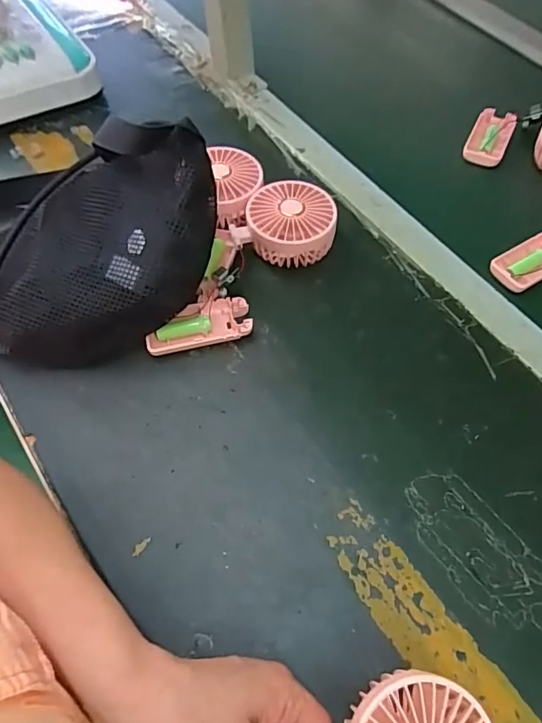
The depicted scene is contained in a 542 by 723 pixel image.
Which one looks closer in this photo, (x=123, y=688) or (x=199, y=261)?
(x=123, y=688)

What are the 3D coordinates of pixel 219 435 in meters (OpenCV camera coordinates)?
(-0.041, 0.064, 0.399)

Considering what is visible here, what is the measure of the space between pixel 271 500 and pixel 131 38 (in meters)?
0.705

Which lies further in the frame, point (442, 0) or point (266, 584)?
point (442, 0)

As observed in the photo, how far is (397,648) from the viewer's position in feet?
0.982

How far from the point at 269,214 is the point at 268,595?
0.345m

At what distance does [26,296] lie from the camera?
41.8 centimetres

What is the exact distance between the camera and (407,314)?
0.457 meters

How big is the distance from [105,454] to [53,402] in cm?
7.1

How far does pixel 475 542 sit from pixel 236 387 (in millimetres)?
235

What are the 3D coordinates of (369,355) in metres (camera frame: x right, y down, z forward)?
(0.092, -0.002, 0.436)

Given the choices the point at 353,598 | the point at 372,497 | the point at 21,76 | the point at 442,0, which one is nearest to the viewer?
the point at 353,598

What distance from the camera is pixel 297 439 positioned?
393mm

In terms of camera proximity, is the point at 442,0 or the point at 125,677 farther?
the point at 442,0

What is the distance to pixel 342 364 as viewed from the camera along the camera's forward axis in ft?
1.416

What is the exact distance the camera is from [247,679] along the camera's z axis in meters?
0.240

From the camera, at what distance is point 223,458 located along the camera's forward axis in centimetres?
38.7

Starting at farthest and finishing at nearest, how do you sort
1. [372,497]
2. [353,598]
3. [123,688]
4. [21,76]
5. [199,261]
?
[21,76] > [199,261] > [372,497] > [353,598] > [123,688]

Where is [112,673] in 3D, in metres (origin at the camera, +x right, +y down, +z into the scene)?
(-0.079, 0.158, 0.230)

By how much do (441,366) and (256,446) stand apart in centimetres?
18.4

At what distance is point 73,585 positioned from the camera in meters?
0.262

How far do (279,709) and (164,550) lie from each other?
0.143 m

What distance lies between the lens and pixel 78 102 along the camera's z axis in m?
0.639
